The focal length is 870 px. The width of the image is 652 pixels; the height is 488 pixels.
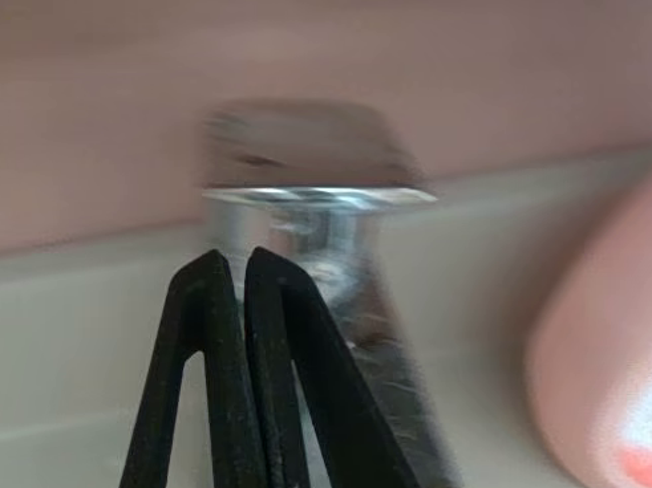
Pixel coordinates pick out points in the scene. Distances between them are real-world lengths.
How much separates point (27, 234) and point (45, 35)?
0.232 feet

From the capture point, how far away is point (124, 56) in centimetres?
23.6

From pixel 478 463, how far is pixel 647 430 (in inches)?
2.67

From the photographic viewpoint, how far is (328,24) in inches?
9.92

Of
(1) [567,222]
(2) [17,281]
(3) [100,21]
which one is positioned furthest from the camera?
(1) [567,222]

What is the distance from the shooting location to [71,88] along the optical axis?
23.6cm

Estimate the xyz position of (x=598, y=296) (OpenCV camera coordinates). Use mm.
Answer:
(76, 16, 263)

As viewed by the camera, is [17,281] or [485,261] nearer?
[17,281]

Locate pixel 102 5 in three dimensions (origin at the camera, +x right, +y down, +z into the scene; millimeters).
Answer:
(-59, -63, 223)

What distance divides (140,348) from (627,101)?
18.6 centimetres

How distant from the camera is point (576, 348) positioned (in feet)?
0.893

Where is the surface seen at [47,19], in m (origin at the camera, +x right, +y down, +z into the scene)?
(-0.073, -0.059, 0.220)

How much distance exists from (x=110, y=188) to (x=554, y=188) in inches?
5.91

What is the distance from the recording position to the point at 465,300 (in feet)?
1.094

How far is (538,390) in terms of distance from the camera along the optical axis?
29.6 centimetres

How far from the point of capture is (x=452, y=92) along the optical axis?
0.284 meters

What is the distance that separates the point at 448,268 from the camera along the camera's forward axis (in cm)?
32.0

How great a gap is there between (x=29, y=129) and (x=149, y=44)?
0.043m

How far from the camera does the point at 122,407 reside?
1.049 feet

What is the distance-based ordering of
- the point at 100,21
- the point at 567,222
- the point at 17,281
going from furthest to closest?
the point at 567,222
the point at 17,281
the point at 100,21

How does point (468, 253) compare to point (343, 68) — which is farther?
point (468, 253)

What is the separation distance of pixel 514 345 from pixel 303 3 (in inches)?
6.74
